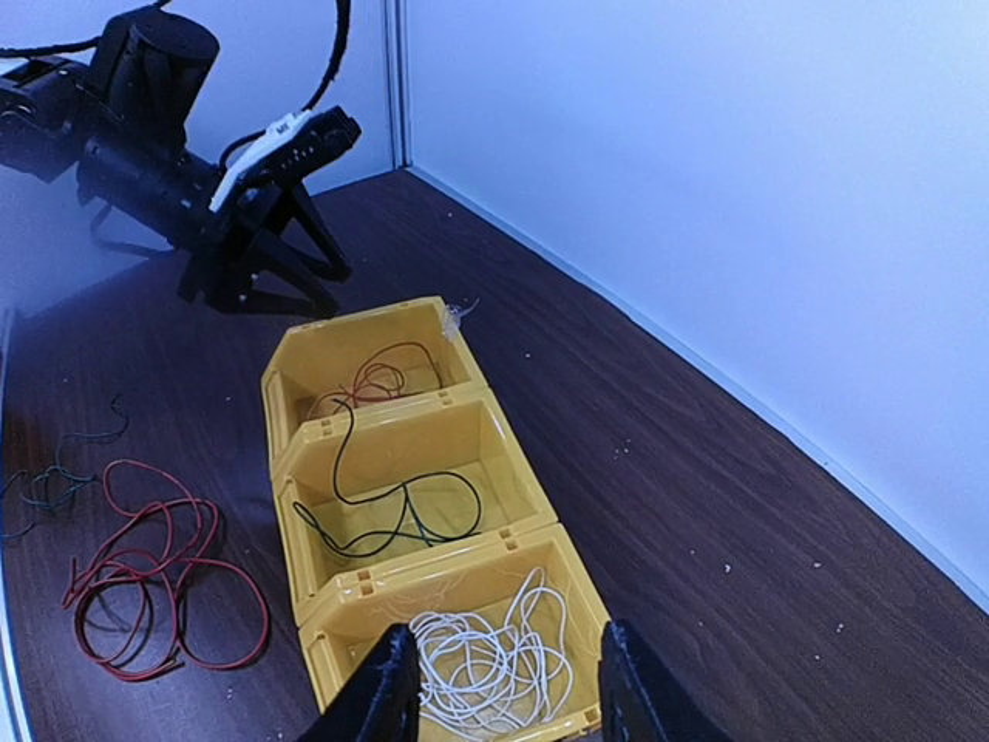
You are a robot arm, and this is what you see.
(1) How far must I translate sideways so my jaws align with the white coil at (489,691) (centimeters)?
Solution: Something like 1.0 cm left.
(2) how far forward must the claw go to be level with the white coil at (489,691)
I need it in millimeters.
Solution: About 120 mm, forward only.
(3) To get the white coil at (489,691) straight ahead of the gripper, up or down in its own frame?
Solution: The gripper should go down.
